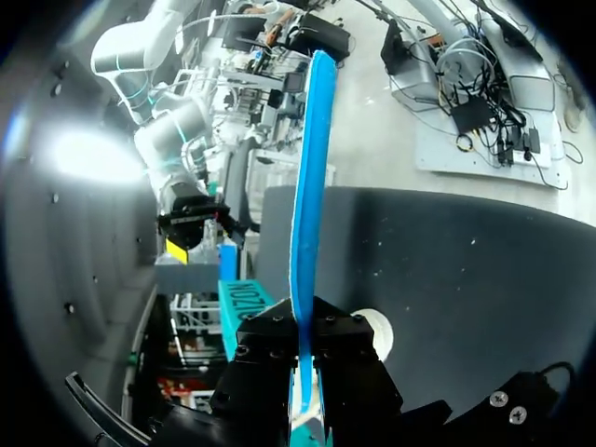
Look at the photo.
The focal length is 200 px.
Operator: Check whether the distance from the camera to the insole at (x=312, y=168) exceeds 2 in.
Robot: yes
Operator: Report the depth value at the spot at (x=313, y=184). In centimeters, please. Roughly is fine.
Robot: roughly 7 cm
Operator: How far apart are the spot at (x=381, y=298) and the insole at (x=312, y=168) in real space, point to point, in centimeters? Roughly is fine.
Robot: roughly 22 cm
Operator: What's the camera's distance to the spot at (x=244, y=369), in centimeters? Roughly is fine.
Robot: roughly 6 cm
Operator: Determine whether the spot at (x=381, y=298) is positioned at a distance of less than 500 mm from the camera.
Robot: yes
